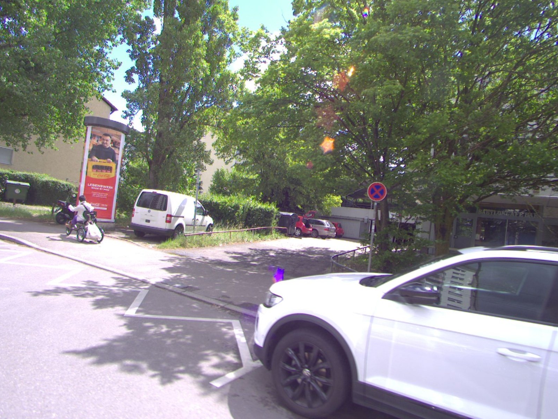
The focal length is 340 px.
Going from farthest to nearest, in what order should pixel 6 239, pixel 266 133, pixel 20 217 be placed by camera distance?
pixel 20 217 → pixel 6 239 → pixel 266 133

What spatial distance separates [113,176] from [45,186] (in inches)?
580

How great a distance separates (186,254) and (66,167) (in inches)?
1104

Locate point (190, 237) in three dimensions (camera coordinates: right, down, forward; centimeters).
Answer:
(-325, 100, 1277)

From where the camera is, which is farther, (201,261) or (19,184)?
(19,184)

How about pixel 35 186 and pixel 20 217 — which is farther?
pixel 35 186

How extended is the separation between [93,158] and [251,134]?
28.3 ft

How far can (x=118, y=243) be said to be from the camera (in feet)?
36.1

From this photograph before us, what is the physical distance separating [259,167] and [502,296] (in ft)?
76.5

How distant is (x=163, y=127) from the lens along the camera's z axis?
1627 cm

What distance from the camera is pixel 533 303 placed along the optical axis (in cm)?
323

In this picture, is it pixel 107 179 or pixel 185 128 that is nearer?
pixel 107 179

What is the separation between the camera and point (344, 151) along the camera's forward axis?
438 inches

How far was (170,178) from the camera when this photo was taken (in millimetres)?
17178

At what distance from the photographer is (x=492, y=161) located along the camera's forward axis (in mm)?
9826

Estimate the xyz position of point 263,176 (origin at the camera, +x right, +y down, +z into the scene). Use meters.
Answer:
(-1.25, -2.54, 27.40)

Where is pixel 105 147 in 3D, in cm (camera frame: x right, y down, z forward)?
(-667, -228, 1352)

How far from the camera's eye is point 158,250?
11302 millimetres

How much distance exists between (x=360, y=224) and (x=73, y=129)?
2483 centimetres

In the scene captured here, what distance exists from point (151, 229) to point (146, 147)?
269 inches

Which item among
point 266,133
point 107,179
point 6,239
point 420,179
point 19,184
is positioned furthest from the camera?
point 19,184

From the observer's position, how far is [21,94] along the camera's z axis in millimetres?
17197

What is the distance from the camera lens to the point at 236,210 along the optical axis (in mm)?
18789
